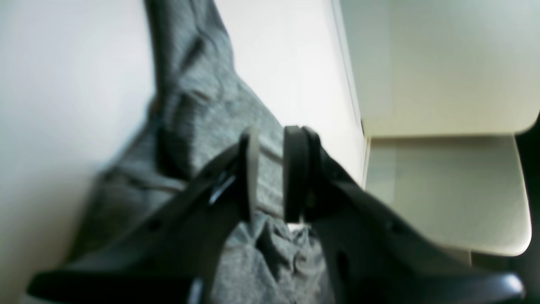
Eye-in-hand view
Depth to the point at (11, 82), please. The point at (11, 82) appears at a camera distance of 0.095 m.
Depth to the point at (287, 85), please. The point at (287, 85) appears at a camera distance of 0.322 m.
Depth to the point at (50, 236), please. The point at (50, 236) appears at a camera distance of 0.104 m.
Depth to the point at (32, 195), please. The point at (32, 195) appears at a camera distance of 0.099 m.
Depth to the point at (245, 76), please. The point at (245, 76) appears at a camera distance of 0.237 m.
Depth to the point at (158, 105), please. The point at (158, 105) appears at a camera distance of 0.152 m.
